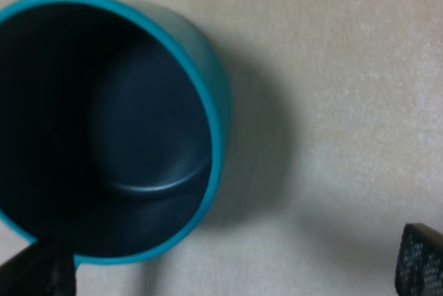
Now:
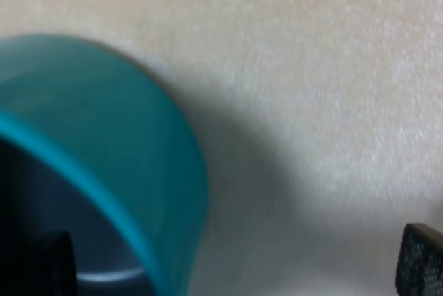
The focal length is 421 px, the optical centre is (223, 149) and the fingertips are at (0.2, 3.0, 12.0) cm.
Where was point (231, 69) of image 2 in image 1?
[252, 28]
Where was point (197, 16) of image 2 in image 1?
out of view
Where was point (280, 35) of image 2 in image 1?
[286, 5]
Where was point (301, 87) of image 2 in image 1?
[298, 41]
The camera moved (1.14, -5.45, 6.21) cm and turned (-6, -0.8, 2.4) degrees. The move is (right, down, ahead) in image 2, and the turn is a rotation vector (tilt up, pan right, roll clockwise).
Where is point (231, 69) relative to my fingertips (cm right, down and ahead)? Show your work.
Match in image 1: (252, 28)
Lens distortion: small
Corrected for the turn = (252, 28) rotated by (6, 0.8, -2.4) degrees = (253, -23)
Parallax in y = -23 − 69 = -92 px
Pixels from centre = -23 − 149 = -172 px
Depth = (focal length × move down − pixels from centre × move ahead) ÷ parallax = (421 × (-5.45) − (-172) × 6.21) ÷ (-92) = (-2294.45 − (-1068.12)) ÷ (-92) = -1226.33 ÷ (-92) = 13.3 cm
Right of the camera = (x − centre x) × depth ÷ focal length = (231 − 223) × 13.3 ÷ 421 = 0.3 cm
Down from the camera = (y − centre y) × depth ÷ focal length = (69 − 149) × 13.3 ÷ 421 = -2.5 cm
From the fingertips = (right, down, depth) − fingertips = (0.3, -2.5, 13.3) − (0.2, 3.0, 12.0) = (0.1, -5.5, 1.3) cm
Would closing now pinch that exact spot? no
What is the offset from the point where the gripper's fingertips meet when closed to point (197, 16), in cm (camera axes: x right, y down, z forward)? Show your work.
Match in image 1: out of view, so can't triangulate
Depth ≈ 13.0 cm
Right of the camera = (x − centre x) × depth ÷ focal length = (197 − 223) × 13.0 ÷ 421 = -0.8 cm
Down from the camera = (y − centre y) × depth ÷ focal length = (16 − 149) × 13.0 ÷ 421 = -4.1 cm
From the fingertips = (right, down, depth) − fingertips = (-0.8, -4.1, 13.0) − (0.2, 3.0, 12.0) = (-1.0, -7.1, 1.0) cm
Would closing now pinch that exact spot? no
